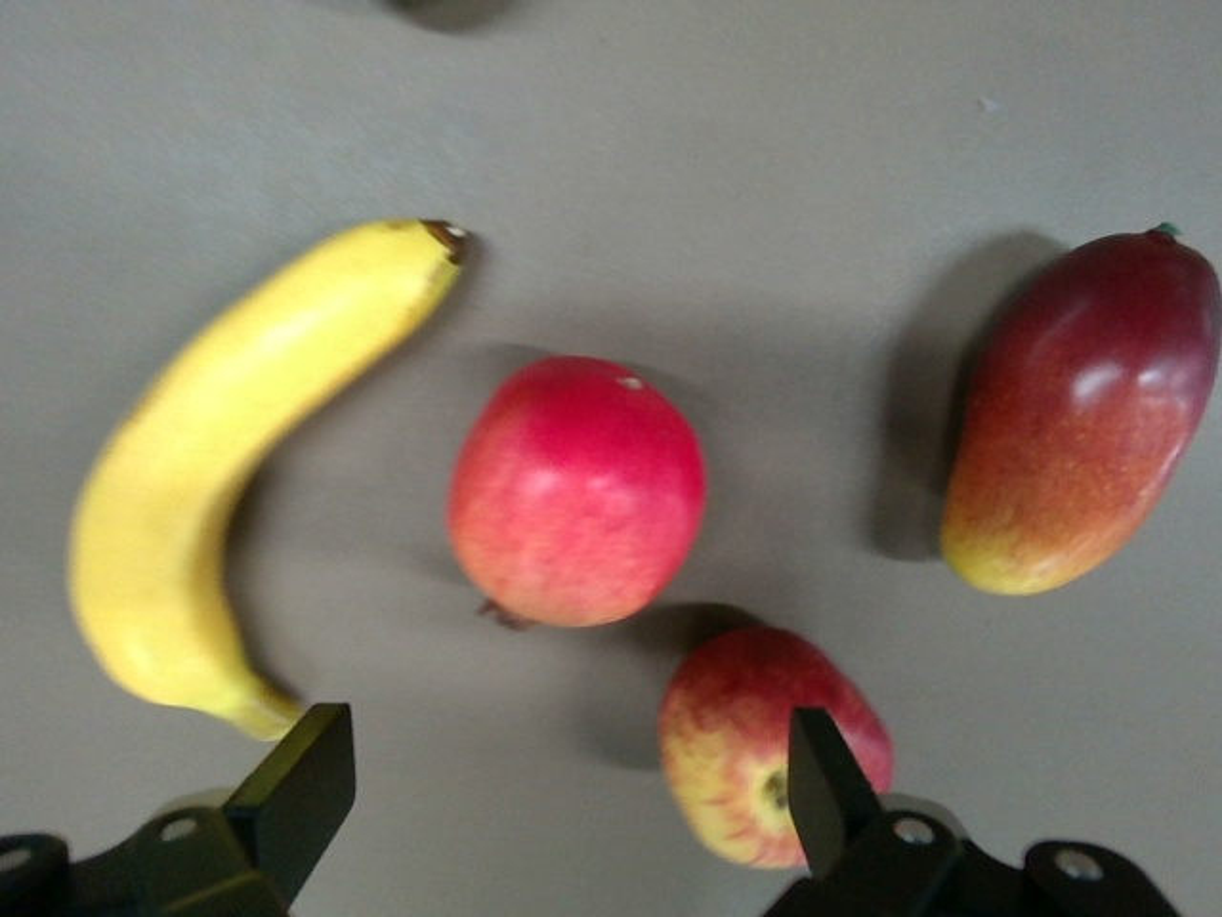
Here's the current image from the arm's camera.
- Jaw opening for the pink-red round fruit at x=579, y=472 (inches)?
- ~2.8 inches
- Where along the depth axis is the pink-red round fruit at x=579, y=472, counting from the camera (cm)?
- ~18.9 centimeters
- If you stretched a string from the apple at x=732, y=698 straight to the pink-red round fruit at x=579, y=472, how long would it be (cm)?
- ~9.4 centimeters
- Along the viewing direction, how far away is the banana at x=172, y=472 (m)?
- ~0.213 meters
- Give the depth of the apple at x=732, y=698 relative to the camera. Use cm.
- ~23.1 centimeters
